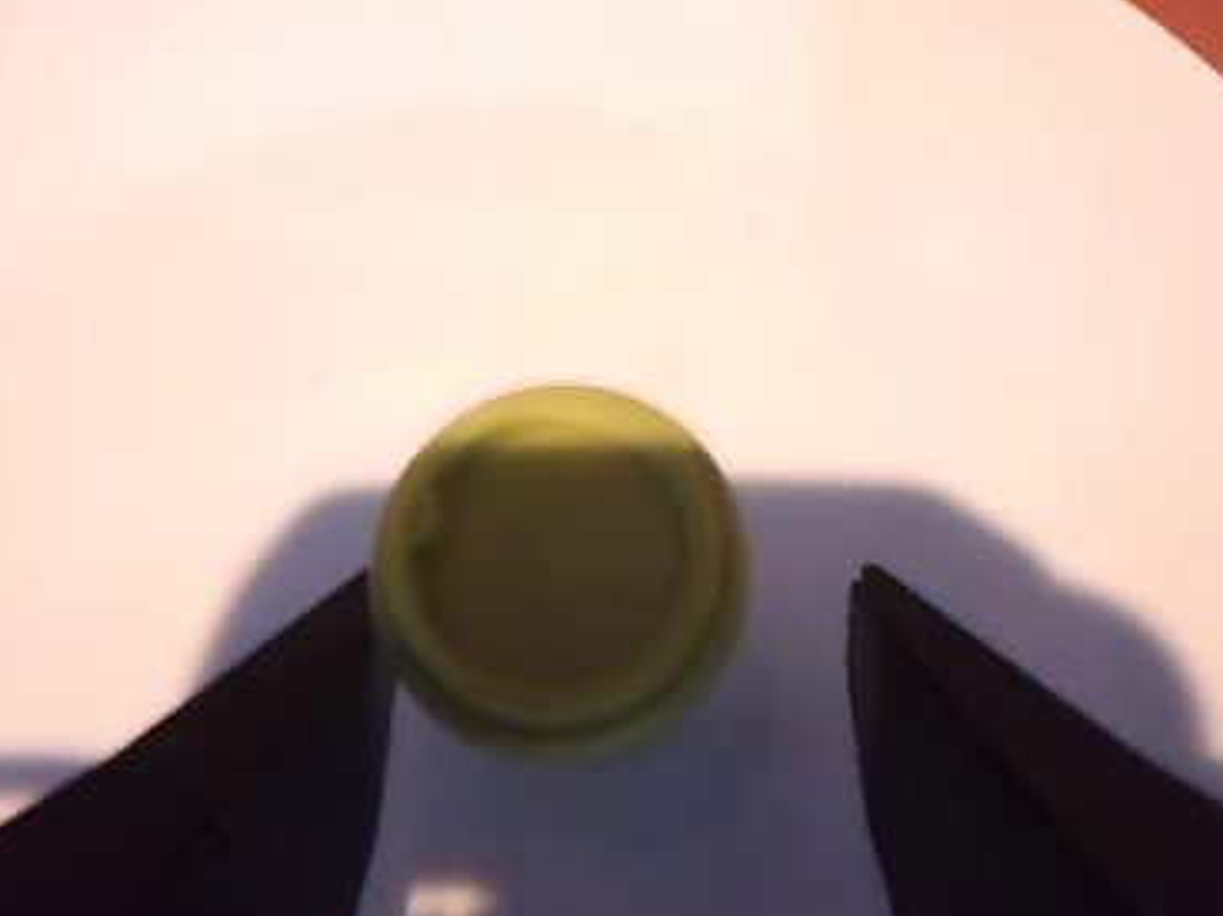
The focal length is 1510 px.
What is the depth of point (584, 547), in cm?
12.2
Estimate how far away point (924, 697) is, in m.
0.11
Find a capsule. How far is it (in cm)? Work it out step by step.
Location: (561, 567)
Edges: (371, 571), (748, 571)
Apparent size = 748 − 371 = 377 px
Physical size ≈ 3.0 cm
Distance = focal length × physical size / apparent size = 1510 × 3.0 / 377 = 12.0 cm
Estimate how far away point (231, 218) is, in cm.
17.6
